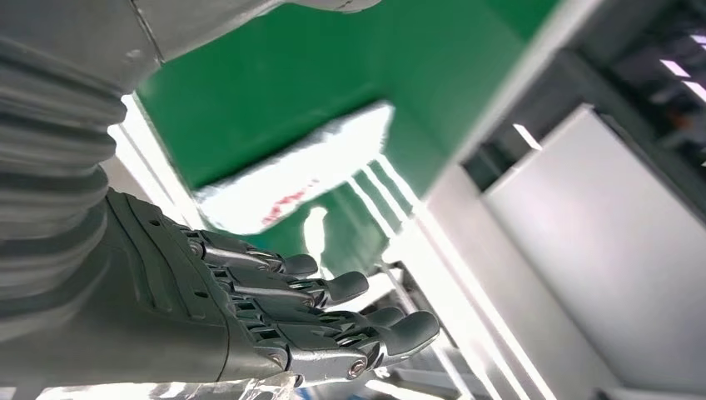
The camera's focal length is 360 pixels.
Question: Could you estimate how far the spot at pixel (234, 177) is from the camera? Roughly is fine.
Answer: It's roughly 0.57 m from the lens.

